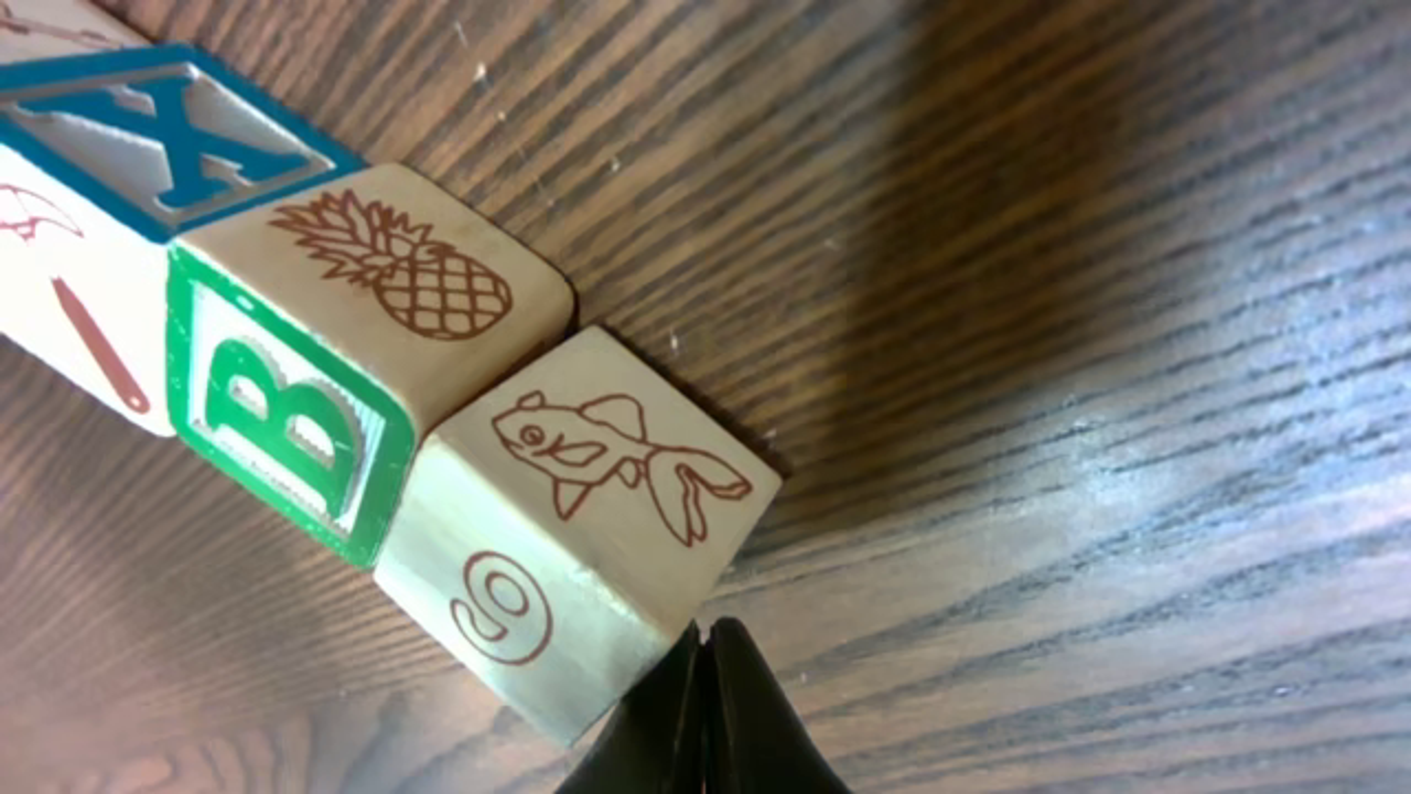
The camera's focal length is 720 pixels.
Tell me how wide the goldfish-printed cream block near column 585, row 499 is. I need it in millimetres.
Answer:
Just about 32mm.
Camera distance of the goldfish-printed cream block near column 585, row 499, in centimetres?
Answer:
7.5cm.
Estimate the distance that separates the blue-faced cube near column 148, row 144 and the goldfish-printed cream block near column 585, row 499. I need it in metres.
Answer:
About 0.063m.
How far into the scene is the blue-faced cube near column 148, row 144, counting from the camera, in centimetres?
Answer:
Roughly 7.9cm from the viewpoint.
